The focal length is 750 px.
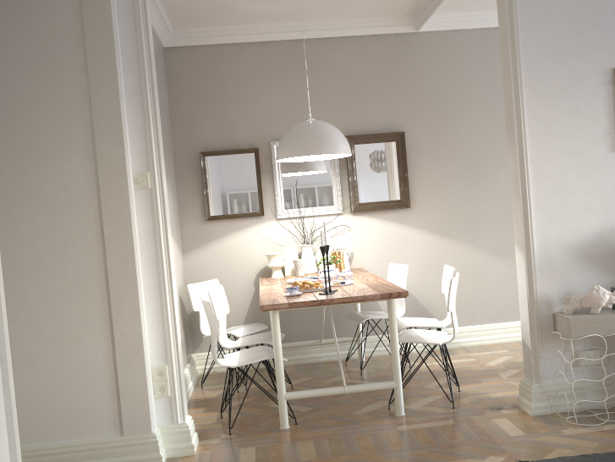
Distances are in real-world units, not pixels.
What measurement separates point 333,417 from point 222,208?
2.28 meters

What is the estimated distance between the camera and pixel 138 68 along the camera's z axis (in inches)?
158

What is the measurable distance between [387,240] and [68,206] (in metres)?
3.05

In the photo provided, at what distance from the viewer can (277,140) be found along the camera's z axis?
6196 millimetres

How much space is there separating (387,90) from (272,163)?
3.74 feet

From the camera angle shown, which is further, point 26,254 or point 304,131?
point 304,131

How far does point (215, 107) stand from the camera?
6162 mm

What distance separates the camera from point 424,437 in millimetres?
3964

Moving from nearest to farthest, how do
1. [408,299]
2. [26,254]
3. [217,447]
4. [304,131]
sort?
1. [26,254]
2. [217,447]
3. [304,131]
4. [408,299]

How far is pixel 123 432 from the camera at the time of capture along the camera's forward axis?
391cm

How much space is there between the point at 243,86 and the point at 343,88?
2.72 ft

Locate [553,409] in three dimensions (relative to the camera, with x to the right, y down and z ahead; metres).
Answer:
(1.39, 1.00, 4.16)

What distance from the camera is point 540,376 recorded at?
13.7 ft

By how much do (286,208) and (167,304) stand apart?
90.9 inches

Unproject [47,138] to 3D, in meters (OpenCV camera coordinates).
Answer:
(-1.32, -0.47, 3.87)

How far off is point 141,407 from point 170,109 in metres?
2.94

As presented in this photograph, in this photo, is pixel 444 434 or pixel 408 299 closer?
pixel 444 434

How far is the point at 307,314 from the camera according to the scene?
6239 millimetres

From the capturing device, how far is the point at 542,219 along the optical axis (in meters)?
4.18

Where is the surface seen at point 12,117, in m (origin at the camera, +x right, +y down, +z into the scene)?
(-1.49, -0.57, 3.86)

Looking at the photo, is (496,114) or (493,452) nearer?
(493,452)

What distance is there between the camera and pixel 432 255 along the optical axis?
630 centimetres

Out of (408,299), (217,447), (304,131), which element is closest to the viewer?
(217,447)
